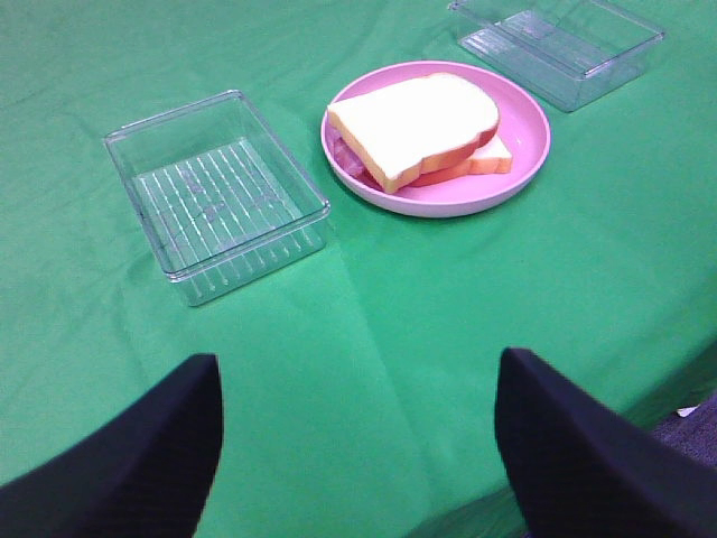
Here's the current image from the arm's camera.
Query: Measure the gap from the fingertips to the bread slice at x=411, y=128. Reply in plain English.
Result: Distance from the fingertips to the bread slice at x=411, y=128: 39.2 centimetres.
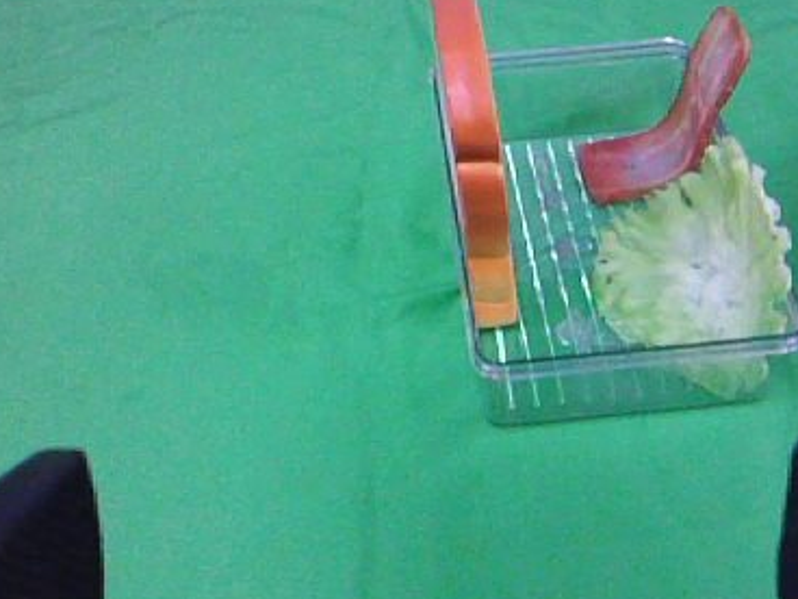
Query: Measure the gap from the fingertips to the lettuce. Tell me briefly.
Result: Distance from the fingertips to the lettuce: 39.9 centimetres.
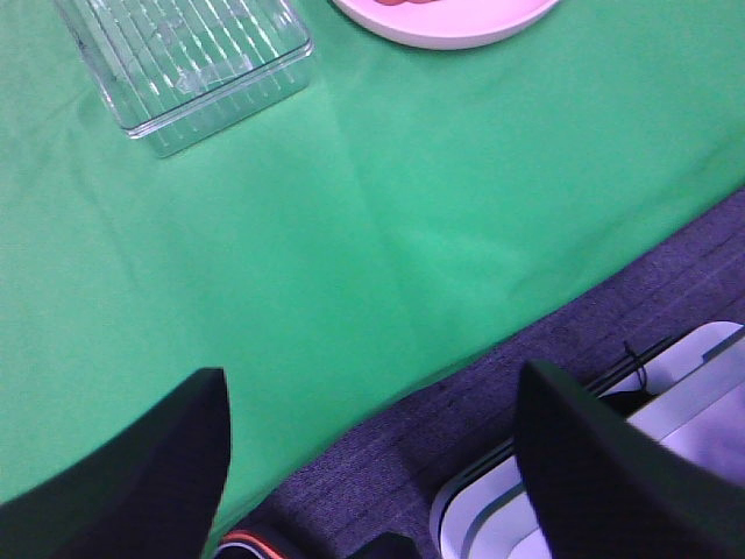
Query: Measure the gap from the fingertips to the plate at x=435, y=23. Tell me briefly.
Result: Distance from the fingertips to the plate: 34.2 centimetres.
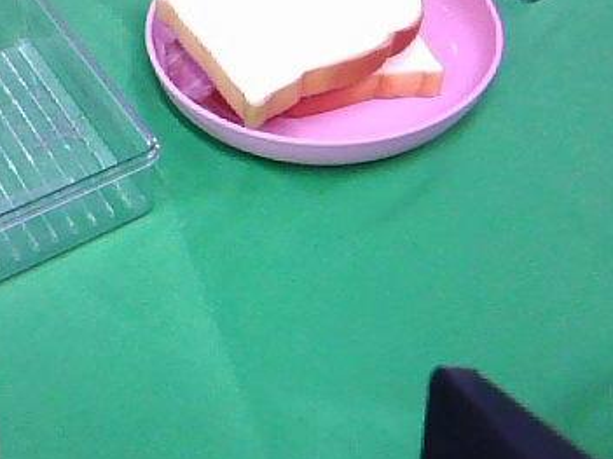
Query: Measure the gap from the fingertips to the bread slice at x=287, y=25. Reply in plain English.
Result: Distance from the fingertips to the bread slice at x=287, y=25: 39.3 centimetres.
